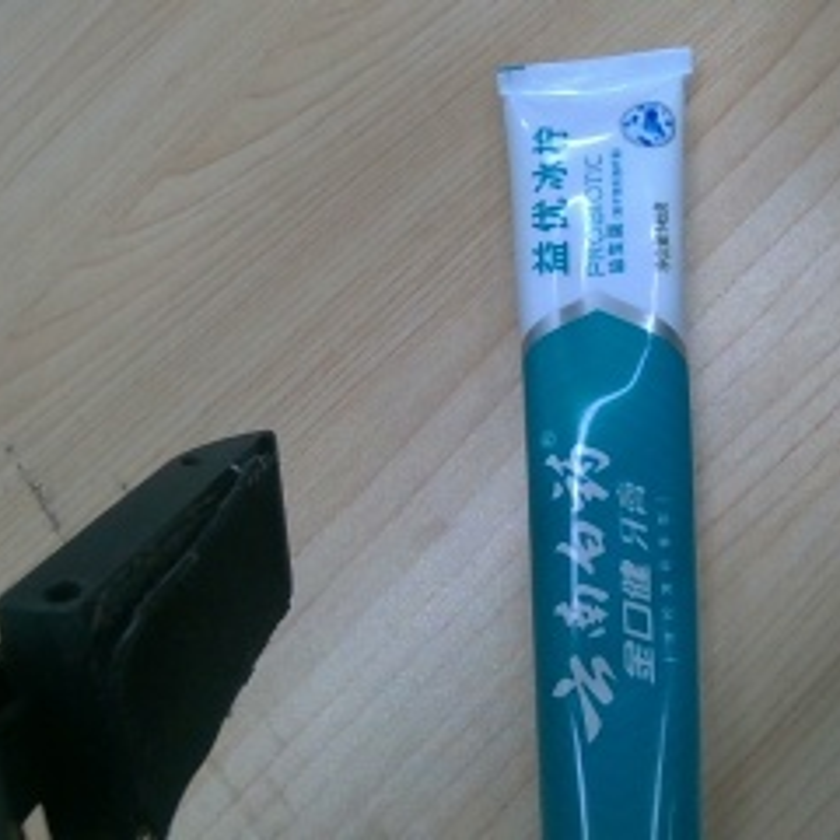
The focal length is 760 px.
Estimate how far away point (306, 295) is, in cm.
19.3
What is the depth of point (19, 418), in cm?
20.2
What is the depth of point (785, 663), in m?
0.157
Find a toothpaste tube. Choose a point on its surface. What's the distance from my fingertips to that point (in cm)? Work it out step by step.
Where the fingertips would meet: at (600, 470), depth ≈ 11.4 cm
Toothpaste tube: at (593, 113), depth ≈ 17.3 cm
Ahead = object depth − fingertip depth = 17.3 − 11.4 = 5.9 cm
Right of the fingertips ≈ 0.3 cm
Down from the fingertips ≈ -7.7 cm
Total distance = √(ahead² + right² + down²) = √(5.9² + 0.3² + (-7.7)²) = 9.7 cm
